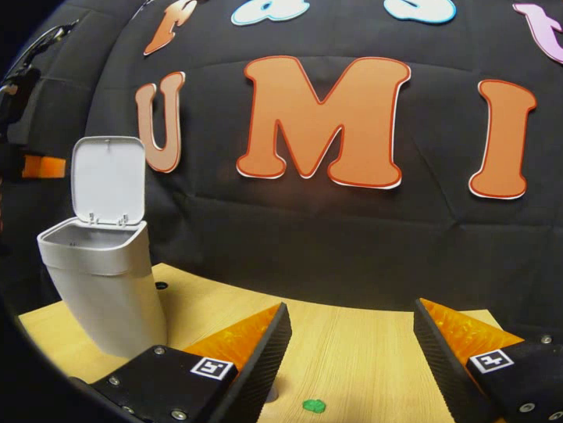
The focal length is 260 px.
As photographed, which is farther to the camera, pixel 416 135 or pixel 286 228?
pixel 286 228

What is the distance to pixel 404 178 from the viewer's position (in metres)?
0.444

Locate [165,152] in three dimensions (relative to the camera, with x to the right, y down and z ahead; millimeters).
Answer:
(-337, -174, 636)

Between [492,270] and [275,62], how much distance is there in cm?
77.3

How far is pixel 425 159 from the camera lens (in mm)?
418

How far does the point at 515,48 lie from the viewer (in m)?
0.257

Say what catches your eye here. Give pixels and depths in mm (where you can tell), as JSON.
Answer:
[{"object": "white bin", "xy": [104, 284]}, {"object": "wooden tabletop", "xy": [349, 359], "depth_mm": 420}]

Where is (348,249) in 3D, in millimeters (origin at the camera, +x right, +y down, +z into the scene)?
(149, 100, 546)

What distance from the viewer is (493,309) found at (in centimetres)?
46.1

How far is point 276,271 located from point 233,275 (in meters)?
0.149

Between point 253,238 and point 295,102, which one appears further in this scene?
point 253,238

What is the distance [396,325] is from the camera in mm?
519

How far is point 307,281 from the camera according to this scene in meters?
0.626

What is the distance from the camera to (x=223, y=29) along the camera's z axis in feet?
1.697

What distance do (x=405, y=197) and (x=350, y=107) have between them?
0.236 meters

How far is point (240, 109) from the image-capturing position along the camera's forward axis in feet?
1.748

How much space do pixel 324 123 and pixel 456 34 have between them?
0.403 meters
